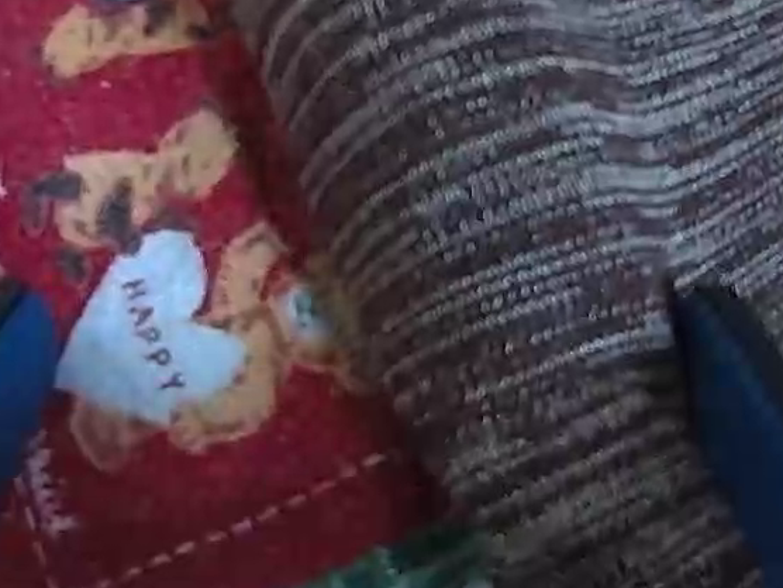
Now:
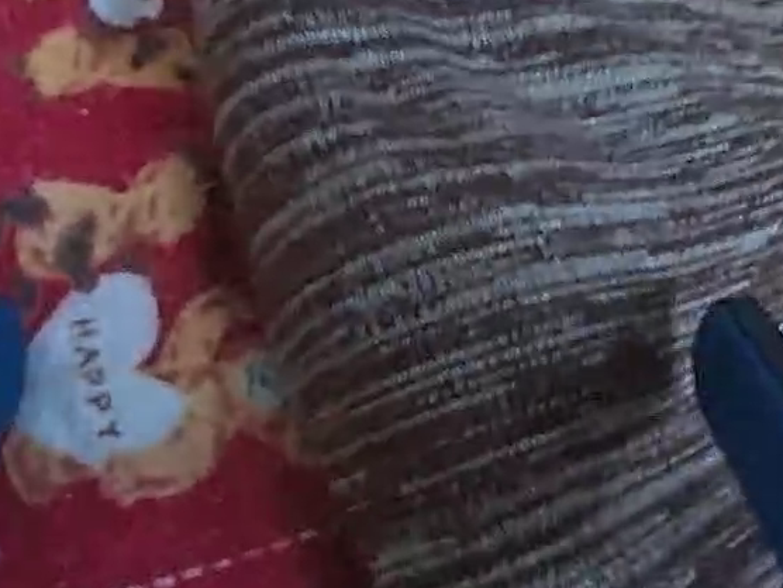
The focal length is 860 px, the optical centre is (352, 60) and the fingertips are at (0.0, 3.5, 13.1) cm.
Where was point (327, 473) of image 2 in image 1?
[389, 390]
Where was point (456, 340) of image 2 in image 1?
[522, 244]
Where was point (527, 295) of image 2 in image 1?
[590, 198]
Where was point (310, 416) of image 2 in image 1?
[373, 332]
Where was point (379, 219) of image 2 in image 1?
[438, 124]
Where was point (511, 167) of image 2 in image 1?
[566, 60]
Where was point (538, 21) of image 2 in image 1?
out of view
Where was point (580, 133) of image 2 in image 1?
[623, 19]
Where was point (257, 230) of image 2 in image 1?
[316, 148]
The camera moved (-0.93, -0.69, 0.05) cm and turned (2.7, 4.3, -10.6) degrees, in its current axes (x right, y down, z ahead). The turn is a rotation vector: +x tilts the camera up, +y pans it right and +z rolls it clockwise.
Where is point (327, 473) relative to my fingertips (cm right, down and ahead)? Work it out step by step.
Match in image 1: (389, 390)
Lens distortion: large, but it has little effect on this depth
Without the rotation = (389, 390) rotated by (-2.7, -4.3, 10.6) degrees = (258, 433)
Shift in x = 258 - 327 = -69 px
Pixels from centre = 258 - 352 = -94 px
Depth = (focal length * move right - pixels from centre * move ahead) / shift = (860 * (-0.93) - (-94) * 0.05) / (-69) = (-799.8 - (-4.7)) / (-69) = -795.1 / (-69) = 11.5 cm
Right of the camera ≈ -0.4 cm
Down from the camera ≈ 6.0 cm
Offset = (right, down, depth) - fingertips = (-0.4, 6.0, 11.5) - (0.0, 3.5, 13.1) = (-0.4, 2.5, -1.6) cm
Between the fingers? no
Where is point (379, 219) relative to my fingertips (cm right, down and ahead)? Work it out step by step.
Match in image 1: (438, 124)
Lens distortion: small
Without the rotation = (438, 124) rotated by (-2.7, -4.3, 10.6) degrees = (357, 173)
Shift in y = 173 - 219 = -46 px
Pixels from centre = 173 - 60 = 113 px
Depth = (focal length * move down - pixels from centre * move ahead) / shift = (860 * (-0.69) - 113 * 0.05) / (-46) = (-593.4 - 5.65) / (-46) = -599.05 / (-46) = 13.0 cm
Right of the camera = (x - centre x) * depth / focal length = (379 - 352) * 13.0 / 860 = 0.4 cm
Down from the camera = (y - centre y) * depth / focal length = (219 - 60) * 13.0 / 860 = 2.4 cm
Offset = (right, down, depth) - fingertips = (0.4, 2.4, 13.0) - (0.0, 3.5, 13.1) = (0.4, -1.1, -0.1) cm
Between the fingers? maybe
